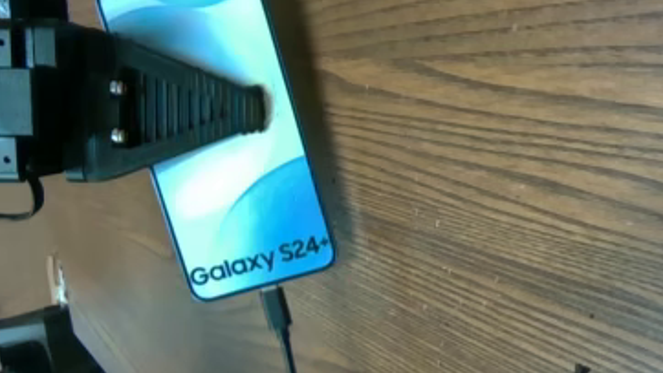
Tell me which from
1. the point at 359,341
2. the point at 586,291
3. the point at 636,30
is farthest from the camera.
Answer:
the point at 359,341

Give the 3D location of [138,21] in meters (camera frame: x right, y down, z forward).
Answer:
(-0.087, -0.075, 0.278)

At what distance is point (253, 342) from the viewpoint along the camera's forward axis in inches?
16.72

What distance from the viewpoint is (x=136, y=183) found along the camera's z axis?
22.01 inches

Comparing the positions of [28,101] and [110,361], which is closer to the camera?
[28,101]

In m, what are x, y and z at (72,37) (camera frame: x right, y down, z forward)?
(-0.106, -0.061, 0.255)

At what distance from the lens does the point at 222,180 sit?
0.944ft

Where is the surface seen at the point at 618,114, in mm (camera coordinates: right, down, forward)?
(90, -23, 180)

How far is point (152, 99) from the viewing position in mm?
274

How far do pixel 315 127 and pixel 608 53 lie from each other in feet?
0.53

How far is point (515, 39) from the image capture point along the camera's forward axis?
20.5 centimetres

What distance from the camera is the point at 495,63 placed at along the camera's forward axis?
0.700 feet

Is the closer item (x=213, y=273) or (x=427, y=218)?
(x=427, y=218)

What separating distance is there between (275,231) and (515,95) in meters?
0.13

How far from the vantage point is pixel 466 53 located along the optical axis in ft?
0.73

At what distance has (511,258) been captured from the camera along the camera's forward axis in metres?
0.22

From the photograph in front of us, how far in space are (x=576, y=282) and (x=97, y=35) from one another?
21.9 centimetres

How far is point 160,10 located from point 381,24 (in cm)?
10.2

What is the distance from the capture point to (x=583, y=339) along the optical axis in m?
0.20

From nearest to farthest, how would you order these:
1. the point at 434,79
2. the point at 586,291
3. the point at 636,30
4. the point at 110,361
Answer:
the point at 636,30 → the point at 586,291 → the point at 434,79 → the point at 110,361

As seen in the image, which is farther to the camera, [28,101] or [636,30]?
[28,101]

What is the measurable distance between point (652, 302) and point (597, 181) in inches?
1.67

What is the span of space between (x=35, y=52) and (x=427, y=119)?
159mm
